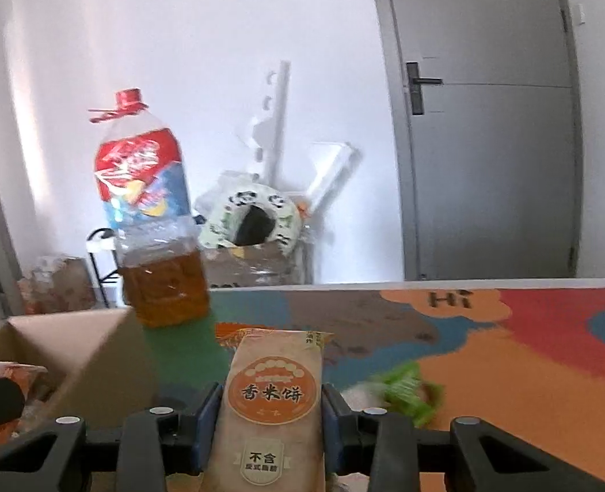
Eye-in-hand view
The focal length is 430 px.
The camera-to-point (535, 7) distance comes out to 146 centimetres.
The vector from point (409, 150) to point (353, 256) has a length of 57 centimetres.
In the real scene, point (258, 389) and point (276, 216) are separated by 160 centimetres, point to point.
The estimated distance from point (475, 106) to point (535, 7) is 57 centimetres.
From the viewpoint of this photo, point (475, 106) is 169 centimetres away.
